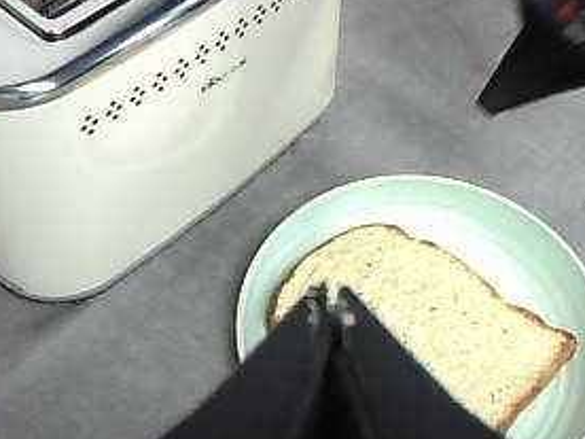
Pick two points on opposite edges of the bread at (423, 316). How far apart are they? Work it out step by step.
Actual size ≈ 14.9 cm
Edges: (301, 259), (553, 378)
Apparent size = √((553 - 301)² + (378 - 259)²) = 279 px
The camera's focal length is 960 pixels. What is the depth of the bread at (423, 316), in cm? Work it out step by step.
Distance from the camera = focal length · actual size / apparent size = 960 · 14.9 / 279 = 51.3 cm
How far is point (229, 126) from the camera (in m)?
0.527
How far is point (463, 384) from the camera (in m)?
0.504
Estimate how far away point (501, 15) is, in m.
0.716
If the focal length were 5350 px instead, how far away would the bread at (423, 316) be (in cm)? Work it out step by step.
Distance from the camera = focal length · actual size / apparent size = 5350 · 14.9 / 279 = 285.7 cm
